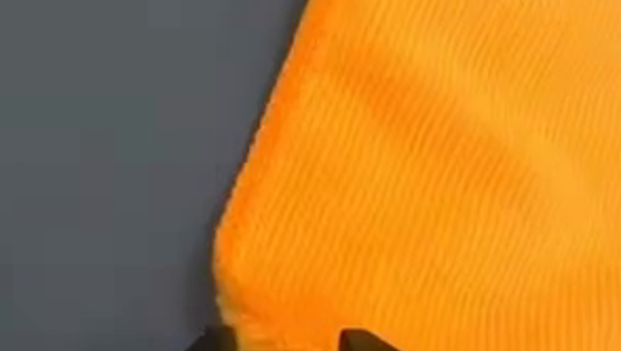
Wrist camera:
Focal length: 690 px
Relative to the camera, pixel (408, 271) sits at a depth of 15.2 cm.
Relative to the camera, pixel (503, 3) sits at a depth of 17.8 cm.
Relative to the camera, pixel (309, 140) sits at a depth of 15.3 cm.
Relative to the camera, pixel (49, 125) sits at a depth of 14.2 cm.
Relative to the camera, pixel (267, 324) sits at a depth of 13.8 cm.
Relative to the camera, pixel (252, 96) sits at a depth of 16.0 cm.
